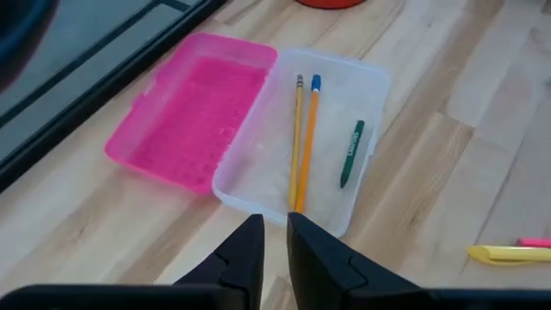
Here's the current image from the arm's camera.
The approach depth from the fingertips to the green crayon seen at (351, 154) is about 22.4 centimetres.
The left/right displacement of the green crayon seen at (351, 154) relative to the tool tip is 10.0 centimetres to the right.
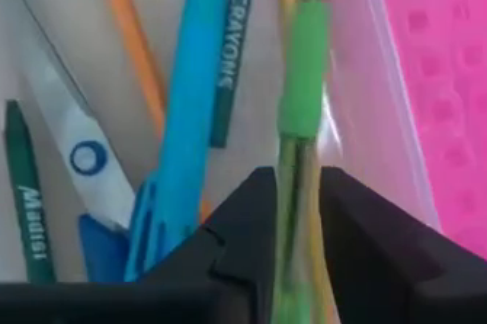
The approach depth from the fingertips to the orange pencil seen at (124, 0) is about 6.0 centimetres.
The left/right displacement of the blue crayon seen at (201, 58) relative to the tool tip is 2.6 centimetres to the left.
